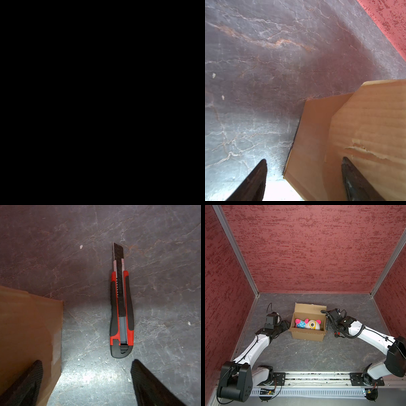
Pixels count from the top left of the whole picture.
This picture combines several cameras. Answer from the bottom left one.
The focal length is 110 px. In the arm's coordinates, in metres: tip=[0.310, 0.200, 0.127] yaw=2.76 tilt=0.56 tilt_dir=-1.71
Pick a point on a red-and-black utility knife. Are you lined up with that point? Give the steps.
Red-and-black utility knife: pixel (121, 309)
Going straight down, the gripper lands at: (93, 336)
Gap right in the picture ~ 0.049 m
Gap up in the picture ~ 0.047 m
Picture right, in the arm's axes = (cos(yaw), sin(yaw)) = (cos(2.76), sin(2.76)) = (-0.928, 0.372)
Picture up, in the arm's axes = (-sin(yaw), cos(yaw)) = (-0.372, -0.928)
Move = gap right * picture right + gap up * picture up = 0.049 * (-0.928, 0.372) + 0.047 * (-0.372, -0.928) = (-0.063, -0.025) m
Target = tip + move = (0.310, 0.200) + (-0.063, -0.025) = (0.247, 0.175) m
Length of the move = sqrt((-0.063)**2 + (-0.025)**2) = 0.068 m
Lined up (within 0.02 m)? 0.068 >= 0.02, so no
